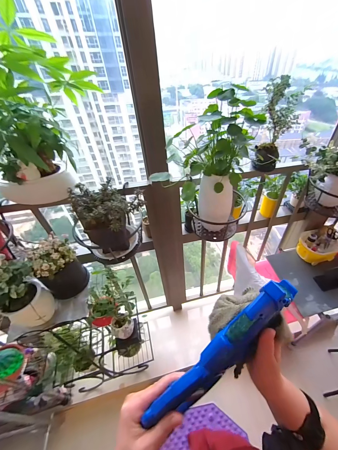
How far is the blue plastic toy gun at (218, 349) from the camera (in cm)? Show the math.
Edges: (288, 281), (149, 429)
True span ≈ 26.7 cm
Span in the image = sqrt((288 - 149)^2 + (429 - 281)^2) = 203 px
Focal length ≈ 200 px
Depth = focal length * true span / span in the image = 200 * 26.7 / 203 = 26.3 cm
